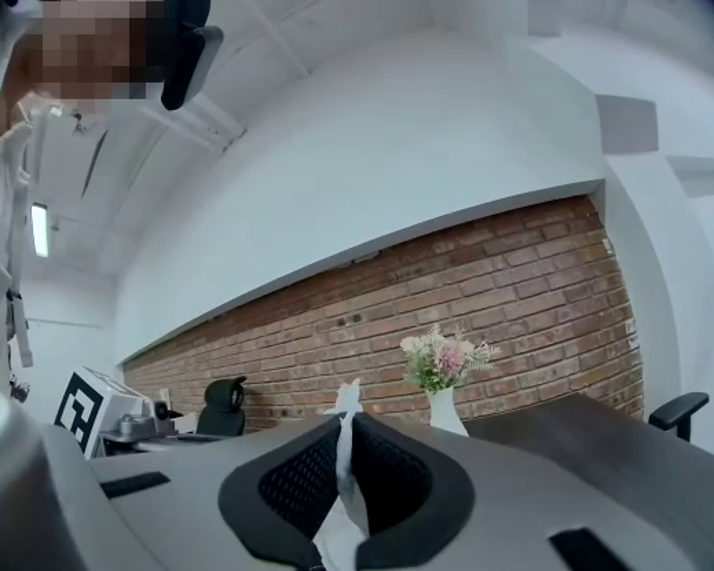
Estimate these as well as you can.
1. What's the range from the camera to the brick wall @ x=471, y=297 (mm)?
The camera is 671 mm from the brick wall @ x=471, y=297.
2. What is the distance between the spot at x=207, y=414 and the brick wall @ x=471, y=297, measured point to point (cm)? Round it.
They're about 132 cm apart.
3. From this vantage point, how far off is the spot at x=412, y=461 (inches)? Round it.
Approximately 2 in.
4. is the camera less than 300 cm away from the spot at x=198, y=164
yep
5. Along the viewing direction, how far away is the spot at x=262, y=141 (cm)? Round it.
Its depth is about 119 cm.
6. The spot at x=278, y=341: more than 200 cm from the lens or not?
nope
